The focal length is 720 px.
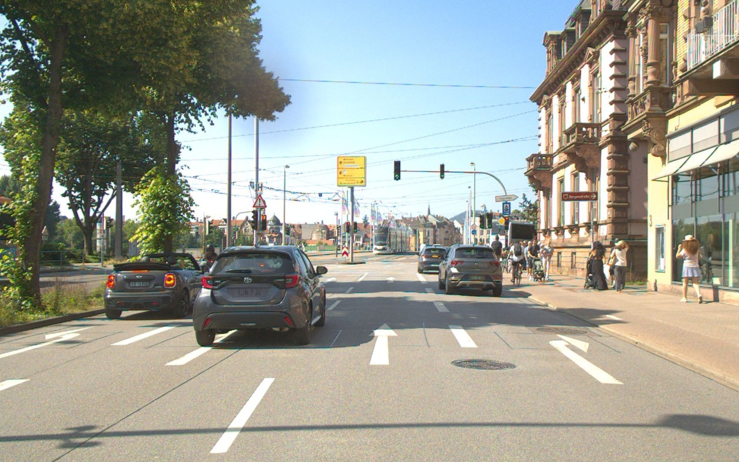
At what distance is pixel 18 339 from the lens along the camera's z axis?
1222cm

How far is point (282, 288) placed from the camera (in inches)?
408

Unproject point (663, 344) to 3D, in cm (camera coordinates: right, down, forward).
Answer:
(465, 171, 1120)

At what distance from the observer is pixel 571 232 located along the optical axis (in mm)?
35138

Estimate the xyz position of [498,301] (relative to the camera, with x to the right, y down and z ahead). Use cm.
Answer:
(356, 186, 1971)

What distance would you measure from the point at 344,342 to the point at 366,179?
46570mm

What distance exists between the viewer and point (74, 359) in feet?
32.3

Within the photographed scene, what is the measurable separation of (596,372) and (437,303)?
1009 cm

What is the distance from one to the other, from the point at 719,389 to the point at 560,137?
104 feet

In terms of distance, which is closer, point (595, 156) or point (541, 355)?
point (541, 355)

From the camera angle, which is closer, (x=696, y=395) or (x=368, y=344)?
(x=696, y=395)

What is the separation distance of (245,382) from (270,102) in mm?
20203

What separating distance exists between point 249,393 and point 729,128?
15165 millimetres

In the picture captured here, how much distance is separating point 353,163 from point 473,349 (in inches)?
1862

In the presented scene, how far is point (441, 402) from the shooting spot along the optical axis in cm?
692

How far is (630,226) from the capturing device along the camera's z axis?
28.4m

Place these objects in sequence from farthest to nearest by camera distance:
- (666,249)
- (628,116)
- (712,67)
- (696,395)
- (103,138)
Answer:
(103,138) → (628,116) → (666,249) → (712,67) → (696,395)

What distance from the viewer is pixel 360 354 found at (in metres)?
9.74

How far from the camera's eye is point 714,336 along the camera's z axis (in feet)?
38.8

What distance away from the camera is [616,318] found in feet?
49.3

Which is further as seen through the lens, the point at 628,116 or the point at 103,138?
the point at 103,138

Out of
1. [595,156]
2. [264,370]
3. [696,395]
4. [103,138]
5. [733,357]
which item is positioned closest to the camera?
[696,395]

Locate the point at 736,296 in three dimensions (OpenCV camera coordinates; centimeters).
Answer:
(910, 156, 1755)
